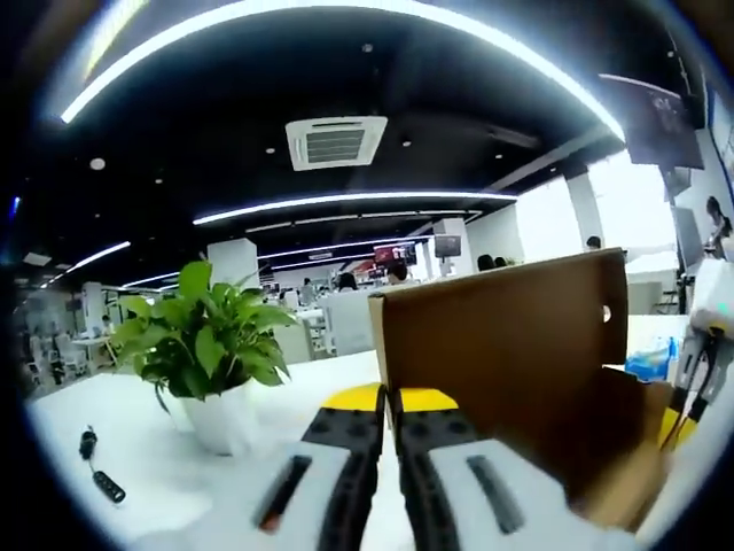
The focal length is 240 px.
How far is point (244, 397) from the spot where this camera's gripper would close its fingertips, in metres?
0.37

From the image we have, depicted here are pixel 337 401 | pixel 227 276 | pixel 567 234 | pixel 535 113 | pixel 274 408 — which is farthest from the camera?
pixel 227 276

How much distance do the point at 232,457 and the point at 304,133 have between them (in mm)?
2268

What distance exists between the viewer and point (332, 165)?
2.42 m

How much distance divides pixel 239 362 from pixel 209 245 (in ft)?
16.96

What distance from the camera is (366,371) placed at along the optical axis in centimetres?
70.1

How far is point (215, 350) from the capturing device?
0.25m

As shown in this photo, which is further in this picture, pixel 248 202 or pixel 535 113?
pixel 248 202

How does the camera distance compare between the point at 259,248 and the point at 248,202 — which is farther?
the point at 259,248

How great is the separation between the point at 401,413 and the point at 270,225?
4.66m

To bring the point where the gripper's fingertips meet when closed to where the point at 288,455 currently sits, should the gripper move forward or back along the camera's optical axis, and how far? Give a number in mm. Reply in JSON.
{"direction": "back", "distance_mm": 71}

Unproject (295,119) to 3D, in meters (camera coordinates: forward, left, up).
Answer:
(1.795, 0.836, 1.472)

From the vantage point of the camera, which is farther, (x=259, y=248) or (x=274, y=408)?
(x=259, y=248)

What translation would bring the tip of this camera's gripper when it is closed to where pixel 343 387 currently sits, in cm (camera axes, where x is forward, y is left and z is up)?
(47.1, 10.8, -24.4)

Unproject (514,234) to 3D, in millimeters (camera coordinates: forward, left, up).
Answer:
(4616, -2791, 922)

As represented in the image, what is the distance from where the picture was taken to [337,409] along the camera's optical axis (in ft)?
0.27

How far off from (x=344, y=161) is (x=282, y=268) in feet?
10.23

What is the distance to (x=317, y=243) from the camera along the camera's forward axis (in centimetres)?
499.5

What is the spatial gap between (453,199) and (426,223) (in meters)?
1.01

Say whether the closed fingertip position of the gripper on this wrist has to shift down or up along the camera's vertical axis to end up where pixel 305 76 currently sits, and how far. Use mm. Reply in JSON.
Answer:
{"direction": "up", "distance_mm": 1624}

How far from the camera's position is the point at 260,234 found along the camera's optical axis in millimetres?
4382

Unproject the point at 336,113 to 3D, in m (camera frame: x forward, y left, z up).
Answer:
(1.842, 0.449, 1.532)

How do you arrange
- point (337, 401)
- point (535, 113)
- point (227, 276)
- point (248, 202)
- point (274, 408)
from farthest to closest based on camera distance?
point (227, 276) → point (248, 202) → point (535, 113) → point (274, 408) → point (337, 401)

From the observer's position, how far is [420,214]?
15.607 ft

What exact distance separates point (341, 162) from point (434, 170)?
1.48 meters

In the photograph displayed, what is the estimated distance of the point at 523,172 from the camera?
3.37 m

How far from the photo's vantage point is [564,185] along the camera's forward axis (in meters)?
3.42
